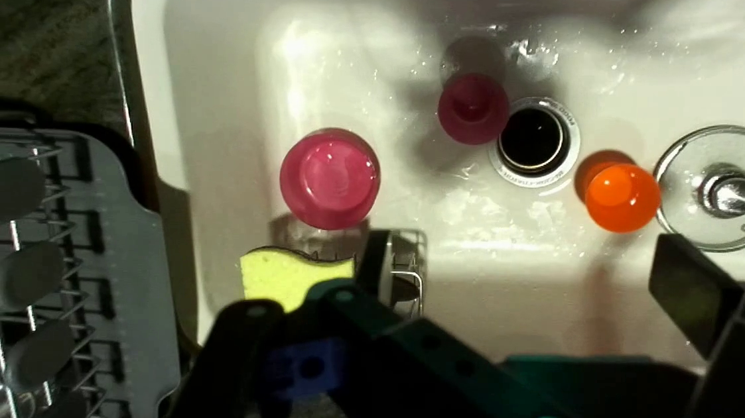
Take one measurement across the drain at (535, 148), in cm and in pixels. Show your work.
Physical size ≈ 10.9 cm
Opposite edges: (519, 185), (557, 103)
Apparent size = √((557 - 519)² + (185 - 103)²) = 90 px
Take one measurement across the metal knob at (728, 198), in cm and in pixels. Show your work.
Physical size ≈ 6.1 cm
Opposite edges: (728, 164), (728, 218)
Apparent size = 218 - 164 = 54 px
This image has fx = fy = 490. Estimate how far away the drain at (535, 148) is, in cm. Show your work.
Distance = focal length · physical size / apparent size = 490 · 10.9 / 90 = 59.3 cm
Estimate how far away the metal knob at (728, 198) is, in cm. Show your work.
Distance = focal length · physical size / apparent size = 490 · 6.1 / 54 = 55.4 cm
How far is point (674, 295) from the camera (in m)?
0.15
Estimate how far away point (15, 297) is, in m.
0.34
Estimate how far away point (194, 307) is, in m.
0.50
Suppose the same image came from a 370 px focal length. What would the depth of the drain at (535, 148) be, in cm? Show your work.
Distance = focal length · physical size / apparent size = 370 · 10.9 / 90 = 44.8 cm
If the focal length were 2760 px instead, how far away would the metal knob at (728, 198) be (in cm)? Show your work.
Distance = focal length · physical size / apparent size = 2760 · 6.1 / 54 = 311.8 cm
